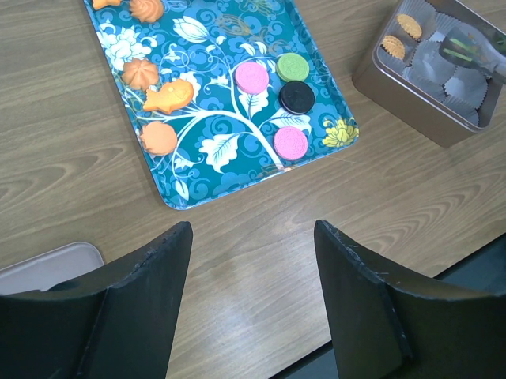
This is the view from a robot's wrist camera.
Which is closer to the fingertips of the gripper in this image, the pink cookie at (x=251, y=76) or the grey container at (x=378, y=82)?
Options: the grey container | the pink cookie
the pink cookie
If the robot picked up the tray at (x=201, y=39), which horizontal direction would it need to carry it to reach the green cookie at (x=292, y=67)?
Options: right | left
right
